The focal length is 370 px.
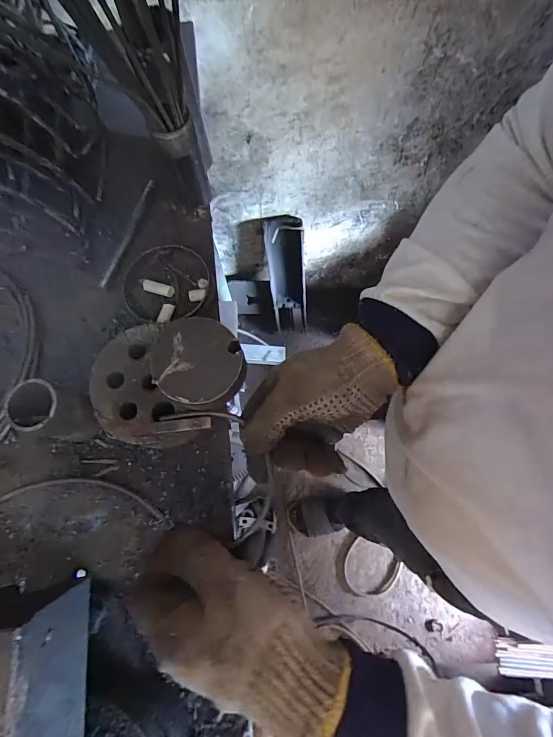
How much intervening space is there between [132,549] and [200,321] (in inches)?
8.21

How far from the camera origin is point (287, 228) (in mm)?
924

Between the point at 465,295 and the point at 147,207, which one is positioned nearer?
the point at 465,295

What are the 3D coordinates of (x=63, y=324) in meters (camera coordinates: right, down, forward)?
(-0.226, -0.047, 0.392)

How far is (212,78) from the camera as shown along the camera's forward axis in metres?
0.61

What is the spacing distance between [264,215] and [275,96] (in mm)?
297

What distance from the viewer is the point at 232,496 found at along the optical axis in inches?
13.08

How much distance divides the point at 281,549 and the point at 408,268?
102.8 centimetres

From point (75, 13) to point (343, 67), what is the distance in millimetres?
468

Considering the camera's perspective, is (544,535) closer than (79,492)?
Yes

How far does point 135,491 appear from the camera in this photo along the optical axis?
0.34 metres

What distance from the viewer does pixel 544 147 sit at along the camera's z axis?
24.4 cm

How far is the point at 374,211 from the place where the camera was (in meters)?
0.97

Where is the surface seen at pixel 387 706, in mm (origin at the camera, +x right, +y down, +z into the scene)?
(61, 186, 204)

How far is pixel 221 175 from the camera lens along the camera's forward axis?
31.53 inches

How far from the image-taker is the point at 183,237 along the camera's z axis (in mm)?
415

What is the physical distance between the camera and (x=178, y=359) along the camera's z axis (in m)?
0.29

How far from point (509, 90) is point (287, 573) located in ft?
4.13

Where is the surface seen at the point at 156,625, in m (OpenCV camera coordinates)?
(-0.072, 0.154, 0.222)

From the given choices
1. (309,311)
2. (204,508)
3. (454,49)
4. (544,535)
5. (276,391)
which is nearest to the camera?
(544,535)

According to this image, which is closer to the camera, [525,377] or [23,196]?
[525,377]

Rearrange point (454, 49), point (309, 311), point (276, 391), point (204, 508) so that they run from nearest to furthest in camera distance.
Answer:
point (276, 391) < point (204, 508) < point (454, 49) < point (309, 311)

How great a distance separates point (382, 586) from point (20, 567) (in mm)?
1049
